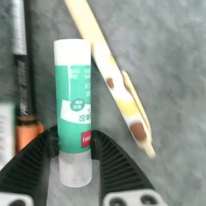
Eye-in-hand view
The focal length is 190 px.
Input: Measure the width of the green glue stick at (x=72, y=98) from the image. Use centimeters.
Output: 1.9cm.
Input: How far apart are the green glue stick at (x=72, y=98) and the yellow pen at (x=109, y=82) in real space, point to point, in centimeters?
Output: 2.7cm.
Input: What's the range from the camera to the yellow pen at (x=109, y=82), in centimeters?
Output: 11.4cm.
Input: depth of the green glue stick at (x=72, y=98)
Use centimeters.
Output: 10.0cm.
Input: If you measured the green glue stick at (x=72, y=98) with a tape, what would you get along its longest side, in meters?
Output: 0.082m.
